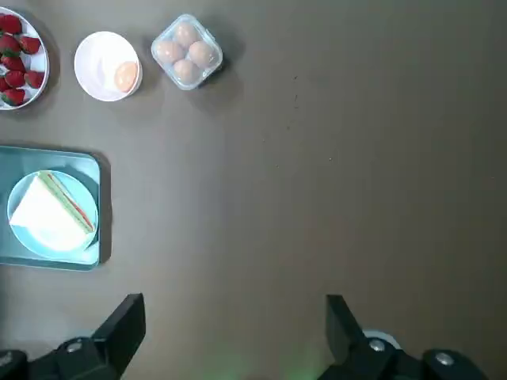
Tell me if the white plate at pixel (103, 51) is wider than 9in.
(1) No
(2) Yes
(1) No
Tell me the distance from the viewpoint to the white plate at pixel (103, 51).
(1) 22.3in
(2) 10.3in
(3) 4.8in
(1) 22.3in
